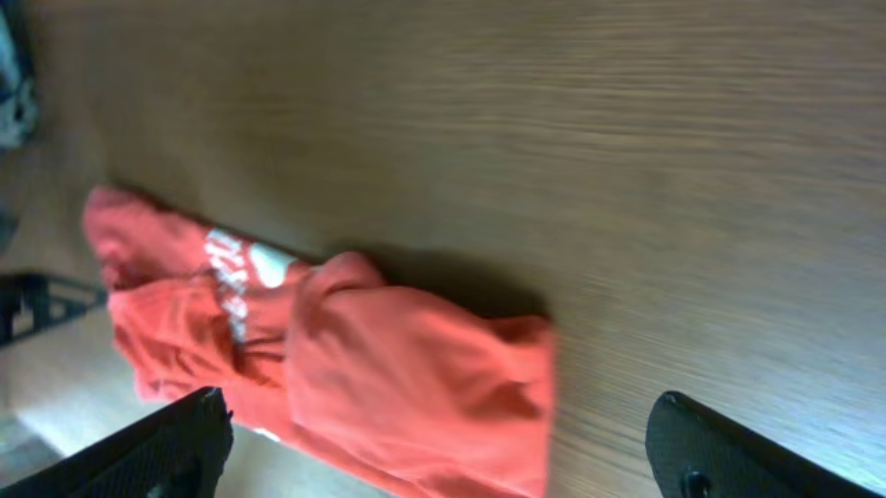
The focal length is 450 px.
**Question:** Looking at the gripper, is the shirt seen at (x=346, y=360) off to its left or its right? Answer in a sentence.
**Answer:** Relative to the end effector, the shirt seen at (x=346, y=360) falls on the left.

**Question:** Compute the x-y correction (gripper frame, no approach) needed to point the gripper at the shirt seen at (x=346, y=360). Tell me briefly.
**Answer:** Move the gripper 2.6 in left and 5.1 in down.

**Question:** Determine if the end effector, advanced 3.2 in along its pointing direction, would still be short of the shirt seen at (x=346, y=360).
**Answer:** Yes

